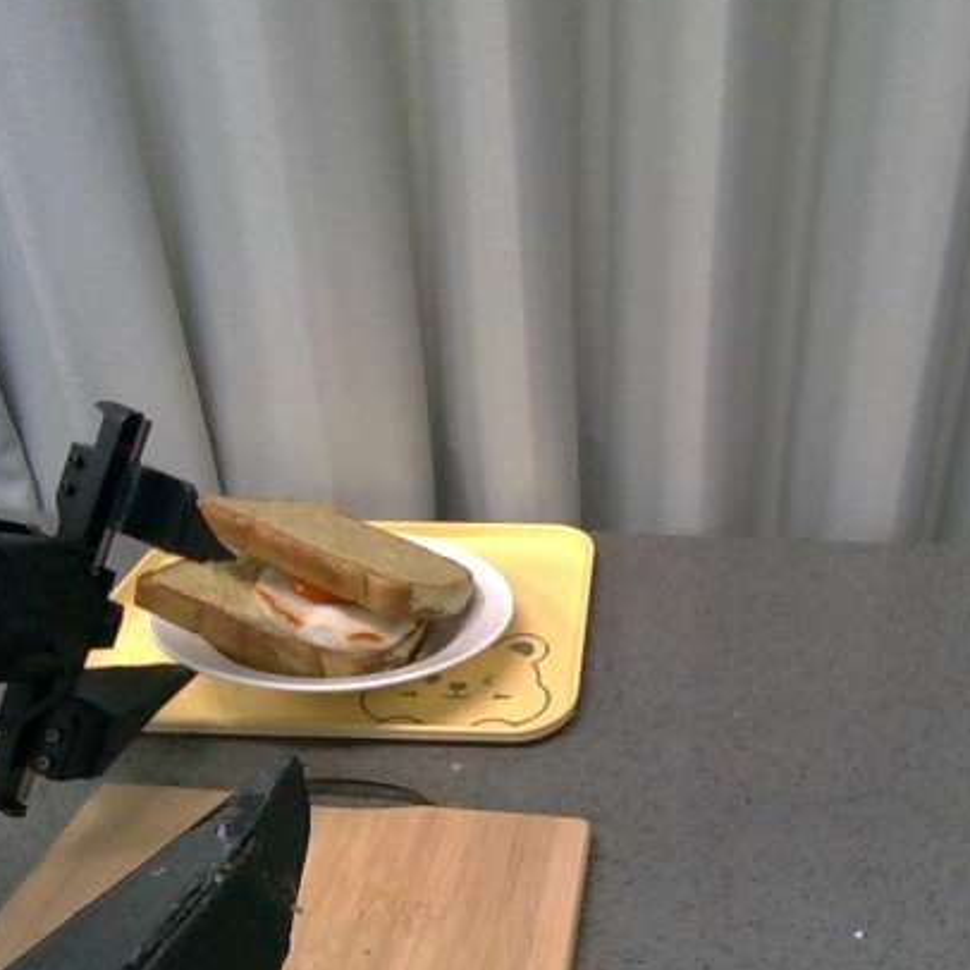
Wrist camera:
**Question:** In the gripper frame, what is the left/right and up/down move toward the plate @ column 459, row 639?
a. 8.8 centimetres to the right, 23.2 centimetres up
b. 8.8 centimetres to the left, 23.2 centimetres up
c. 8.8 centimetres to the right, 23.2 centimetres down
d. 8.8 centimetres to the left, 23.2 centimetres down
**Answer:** d

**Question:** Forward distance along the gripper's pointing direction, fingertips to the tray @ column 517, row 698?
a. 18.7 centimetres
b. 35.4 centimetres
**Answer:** b

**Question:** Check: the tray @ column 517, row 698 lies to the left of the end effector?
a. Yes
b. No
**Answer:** a

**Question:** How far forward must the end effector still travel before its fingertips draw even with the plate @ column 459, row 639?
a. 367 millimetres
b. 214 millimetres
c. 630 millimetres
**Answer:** a

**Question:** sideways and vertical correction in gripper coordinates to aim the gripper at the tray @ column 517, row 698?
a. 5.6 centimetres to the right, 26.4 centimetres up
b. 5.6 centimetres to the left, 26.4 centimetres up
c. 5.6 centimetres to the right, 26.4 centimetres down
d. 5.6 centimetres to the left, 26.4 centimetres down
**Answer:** d

